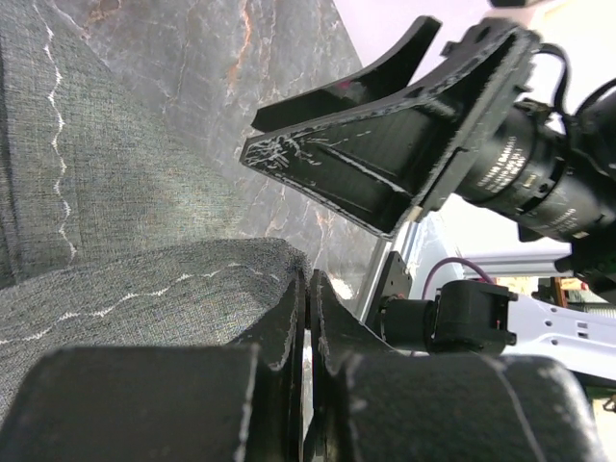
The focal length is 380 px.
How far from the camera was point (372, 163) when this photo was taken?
0.175 metres

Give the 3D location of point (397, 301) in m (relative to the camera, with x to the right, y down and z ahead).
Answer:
(0.105, 0.086, 0.468)

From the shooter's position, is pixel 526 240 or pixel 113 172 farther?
pixel 526 240

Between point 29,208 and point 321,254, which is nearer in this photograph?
point 29,208

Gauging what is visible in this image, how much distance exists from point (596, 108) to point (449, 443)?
0.226 metres

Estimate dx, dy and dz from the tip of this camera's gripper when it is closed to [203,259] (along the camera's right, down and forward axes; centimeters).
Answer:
(-4.9, -0.6, 2.6)

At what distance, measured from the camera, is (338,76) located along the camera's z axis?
0.461 metres

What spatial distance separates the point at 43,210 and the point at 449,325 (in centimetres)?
35.8

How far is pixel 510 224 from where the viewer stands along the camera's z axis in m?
0.680

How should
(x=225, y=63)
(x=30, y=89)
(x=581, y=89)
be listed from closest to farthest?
1. (x=30, y=89)
2. (x=225, y=63)
3. (x=581, y=89)

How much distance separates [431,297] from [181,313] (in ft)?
1.765

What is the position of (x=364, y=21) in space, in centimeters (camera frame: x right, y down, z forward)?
(6.7, -27.8, 49.3)

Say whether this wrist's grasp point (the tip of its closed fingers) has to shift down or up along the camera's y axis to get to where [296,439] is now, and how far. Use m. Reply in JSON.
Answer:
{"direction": "down", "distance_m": 0.021}

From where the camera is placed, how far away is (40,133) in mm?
185

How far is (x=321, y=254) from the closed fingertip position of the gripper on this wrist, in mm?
251

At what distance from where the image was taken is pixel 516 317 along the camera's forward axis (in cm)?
37.5

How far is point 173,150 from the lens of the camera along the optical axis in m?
0.246

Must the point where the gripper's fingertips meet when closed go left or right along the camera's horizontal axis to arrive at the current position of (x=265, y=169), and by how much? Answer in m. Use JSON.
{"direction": "left", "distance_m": 0.021}

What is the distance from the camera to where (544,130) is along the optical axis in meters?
0.199

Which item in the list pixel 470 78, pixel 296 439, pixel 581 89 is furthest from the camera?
pixel 581 89

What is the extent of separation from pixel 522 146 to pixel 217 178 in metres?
0.197

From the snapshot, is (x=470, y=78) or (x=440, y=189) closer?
(x=470, y=78)

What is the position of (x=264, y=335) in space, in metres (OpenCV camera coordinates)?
(-0.011, 0.023, 0.086)

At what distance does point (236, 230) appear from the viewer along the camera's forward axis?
11.99 inches

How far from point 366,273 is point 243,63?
0.277 m

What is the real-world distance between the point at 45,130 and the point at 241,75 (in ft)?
0.586

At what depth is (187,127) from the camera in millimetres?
277
